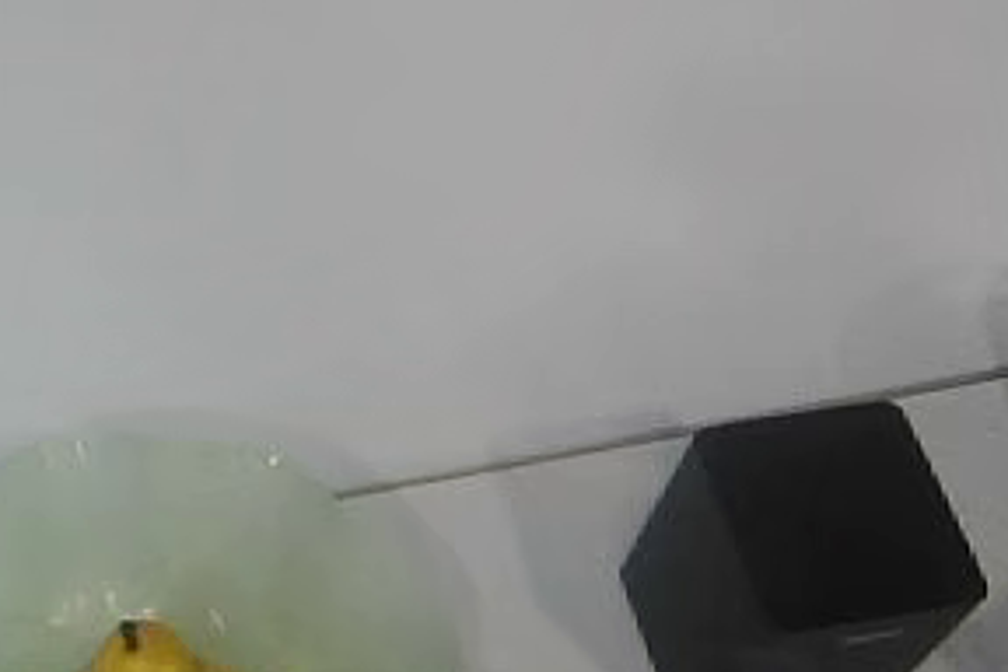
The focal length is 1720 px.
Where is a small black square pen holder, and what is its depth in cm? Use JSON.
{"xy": [803, 540], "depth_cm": 54.4}
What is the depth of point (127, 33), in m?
0.780
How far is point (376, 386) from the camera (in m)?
0.685
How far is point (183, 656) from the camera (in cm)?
52.9
